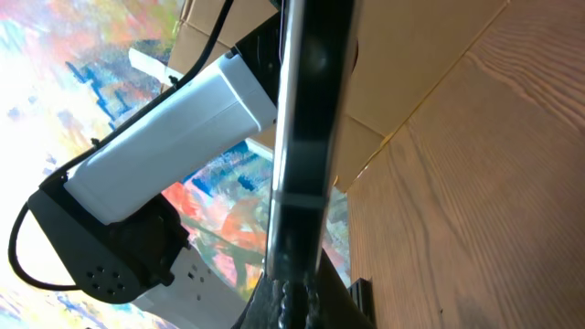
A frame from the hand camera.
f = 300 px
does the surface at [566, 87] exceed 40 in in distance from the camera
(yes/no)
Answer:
no
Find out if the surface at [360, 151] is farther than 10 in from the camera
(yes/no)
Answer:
yes
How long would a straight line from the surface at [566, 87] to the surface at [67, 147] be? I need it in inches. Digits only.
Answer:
50.2
